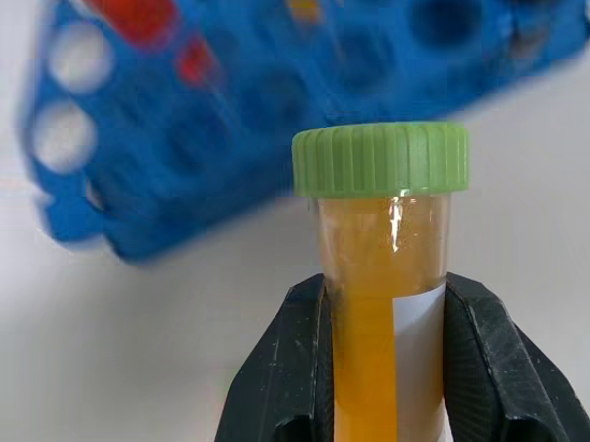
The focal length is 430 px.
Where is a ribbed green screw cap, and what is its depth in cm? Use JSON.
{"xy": [376, 159], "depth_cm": 7.1}
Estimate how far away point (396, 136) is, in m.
0.070
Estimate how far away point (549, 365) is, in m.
0.065
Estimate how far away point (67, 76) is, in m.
0.184
